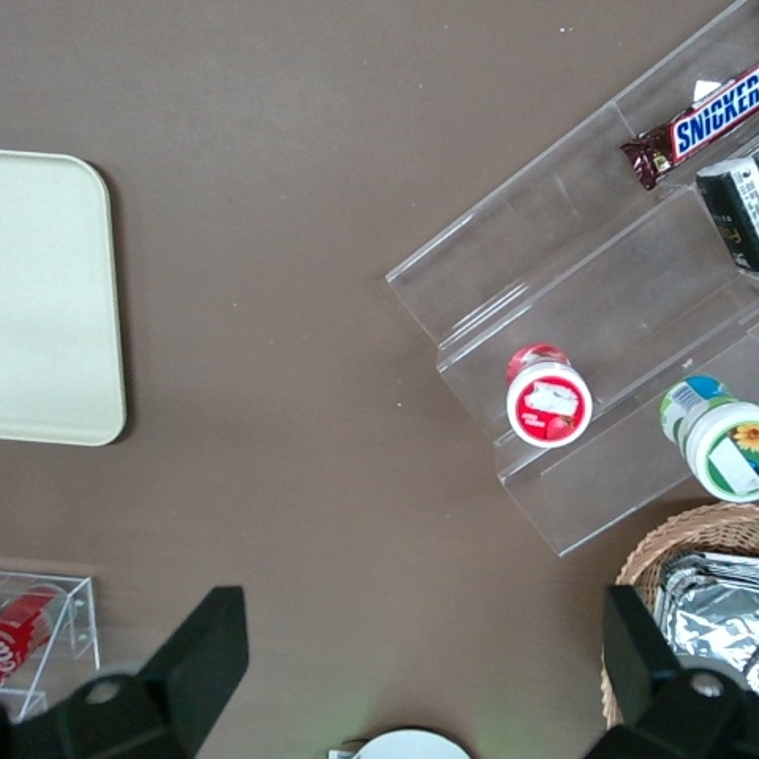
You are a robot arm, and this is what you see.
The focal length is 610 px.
- If the lid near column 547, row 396 were packed so it is in the same image column as the sunflower, would that mean pushing it right?
- yes
- A person faces the camera. To push the lid toward the sunflower, which way should they slide it, their left or right?
- left
